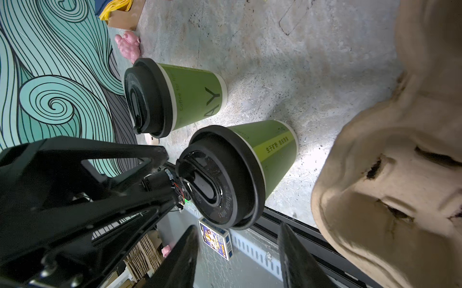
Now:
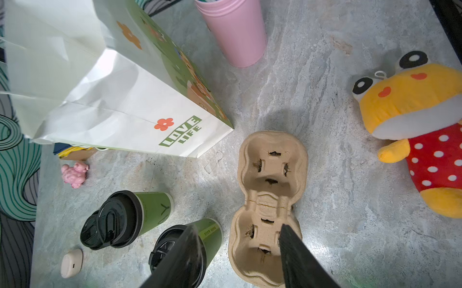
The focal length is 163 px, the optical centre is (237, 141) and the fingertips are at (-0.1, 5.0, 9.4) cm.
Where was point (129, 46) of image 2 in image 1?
out of view
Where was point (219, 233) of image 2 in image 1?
[293, 148]
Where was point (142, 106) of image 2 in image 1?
out of view
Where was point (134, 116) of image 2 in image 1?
out of view
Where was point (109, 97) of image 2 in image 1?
out of view
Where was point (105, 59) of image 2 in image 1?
out of view
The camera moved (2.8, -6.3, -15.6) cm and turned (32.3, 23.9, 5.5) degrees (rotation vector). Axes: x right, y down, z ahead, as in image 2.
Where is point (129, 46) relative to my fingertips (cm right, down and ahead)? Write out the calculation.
Match in image 1: out of view, so can't triangulate
Depth by eye ≈ 14.1 cm
Right of the camera ≈ -9.4 cm
Down from the camera ≈ -7.8 cm
From the fingertips = (right, down, depth) - fingertips = (-9.4, -7.8, 14.1) - (-0.1, 5.0, 9.4) = (-9.3, -12.8, 4.7) cm
Would closing now pinch that exact spot? no
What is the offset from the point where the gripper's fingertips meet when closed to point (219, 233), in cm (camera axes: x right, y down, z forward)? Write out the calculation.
Match in image 1: (293, 148)
Lens distortion: small, but non-square pixels can throw off triangulation
Depth by eye ≈ 31.7 cm
Right of the camera ≈ -3.6 cm
Down from the camera ≈ 16.8 cm
From the fingertips = (right, down, depth) - fingertips = (-3.6, 16.8, 31.7) - (-0.1, 5.0, 9.4) = (-3.5, 11.8, 22.3) cm
Would closing now pinch that exact spot? no
